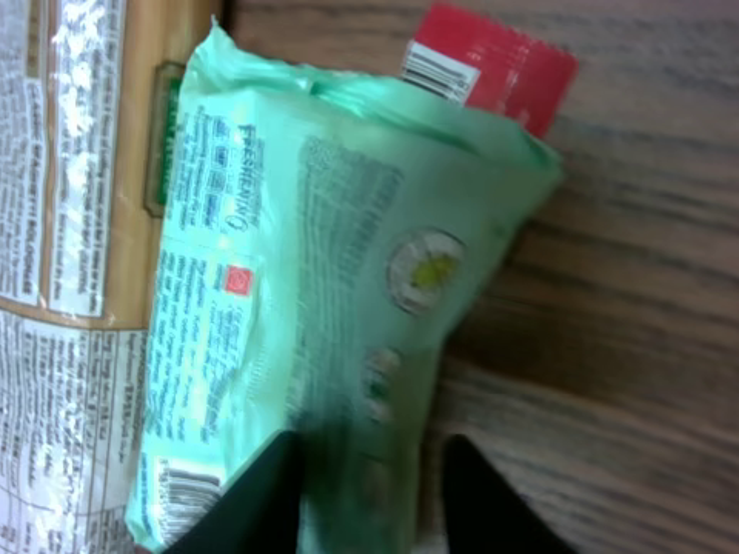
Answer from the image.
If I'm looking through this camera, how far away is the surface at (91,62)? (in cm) 10 cm
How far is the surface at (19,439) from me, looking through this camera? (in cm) 12 cm
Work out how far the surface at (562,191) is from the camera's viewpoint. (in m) 0.11 m
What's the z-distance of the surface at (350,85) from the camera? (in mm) 89 mm
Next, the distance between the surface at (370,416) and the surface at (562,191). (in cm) 6 cm
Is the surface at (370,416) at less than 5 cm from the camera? no
